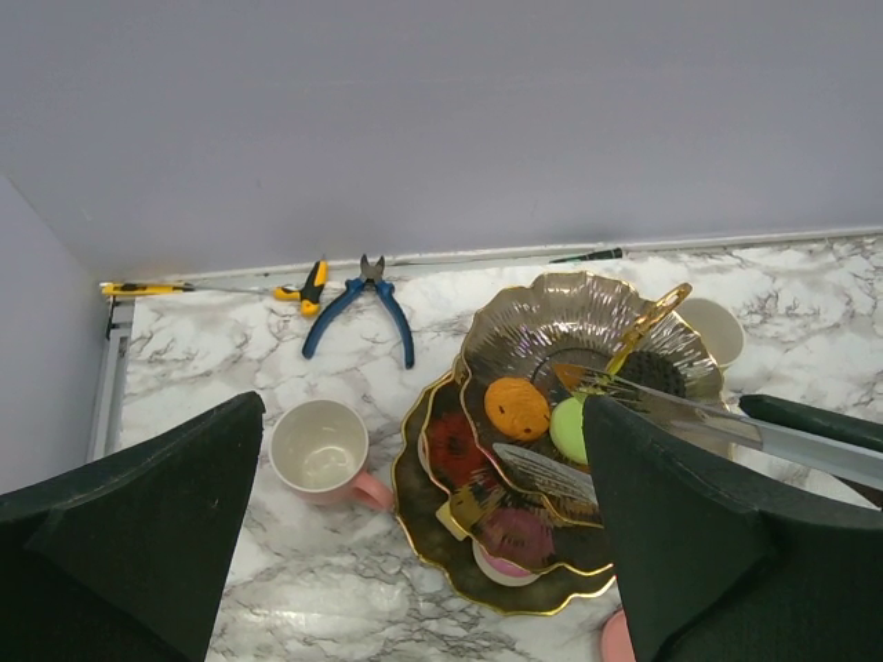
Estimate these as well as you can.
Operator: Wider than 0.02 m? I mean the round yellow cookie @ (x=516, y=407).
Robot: yes
